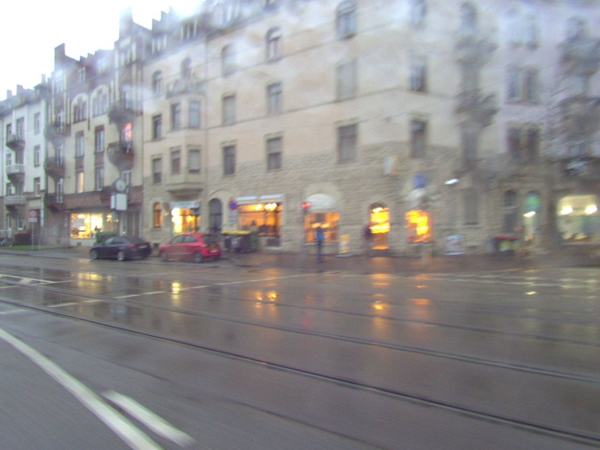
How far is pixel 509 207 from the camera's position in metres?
24.7

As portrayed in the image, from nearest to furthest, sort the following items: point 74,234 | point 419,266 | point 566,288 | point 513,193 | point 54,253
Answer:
point 566,288 → point 419,266 → point 513,193 → point 54,253 → point 74,234

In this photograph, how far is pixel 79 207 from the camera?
122 feet

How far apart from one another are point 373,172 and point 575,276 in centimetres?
1036

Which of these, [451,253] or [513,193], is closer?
[451,253]

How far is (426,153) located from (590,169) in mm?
10580

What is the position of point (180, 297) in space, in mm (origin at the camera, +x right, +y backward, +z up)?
(-8746, -28871, -5126)

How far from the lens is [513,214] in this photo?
24.9m

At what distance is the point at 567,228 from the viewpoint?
83.9ft

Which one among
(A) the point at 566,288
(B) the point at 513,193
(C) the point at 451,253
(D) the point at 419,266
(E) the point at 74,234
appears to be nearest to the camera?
(A) the point at 566,288

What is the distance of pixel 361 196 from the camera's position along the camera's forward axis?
22262mm

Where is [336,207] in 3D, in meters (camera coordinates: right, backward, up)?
(2.00, -22.84, 0.94)

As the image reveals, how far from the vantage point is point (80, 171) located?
3748cm

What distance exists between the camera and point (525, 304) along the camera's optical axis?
8140mm

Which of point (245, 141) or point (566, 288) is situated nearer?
point (566, 288)

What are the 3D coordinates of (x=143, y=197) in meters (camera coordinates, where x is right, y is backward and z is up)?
(-12.85, -32.09, 2.20)

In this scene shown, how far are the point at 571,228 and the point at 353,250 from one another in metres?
13.5

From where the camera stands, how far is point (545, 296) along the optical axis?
9.32m

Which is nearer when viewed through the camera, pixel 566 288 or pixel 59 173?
pixel 566 288

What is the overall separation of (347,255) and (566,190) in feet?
47.0

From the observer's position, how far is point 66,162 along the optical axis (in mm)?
38786

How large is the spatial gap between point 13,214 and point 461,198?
4704cm

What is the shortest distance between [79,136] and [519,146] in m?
37.0
